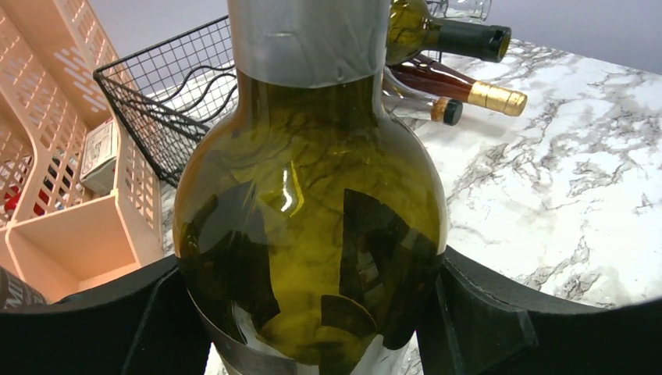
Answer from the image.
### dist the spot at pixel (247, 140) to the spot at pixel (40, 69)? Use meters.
0.485 meters

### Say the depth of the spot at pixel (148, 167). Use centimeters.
40.8 centimeters

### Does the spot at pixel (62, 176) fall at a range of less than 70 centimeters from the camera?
yes

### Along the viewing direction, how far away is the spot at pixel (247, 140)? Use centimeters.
7.5 centimeters

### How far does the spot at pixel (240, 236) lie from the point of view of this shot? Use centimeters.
7.5 centimeters

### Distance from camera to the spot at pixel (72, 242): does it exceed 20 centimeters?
yes

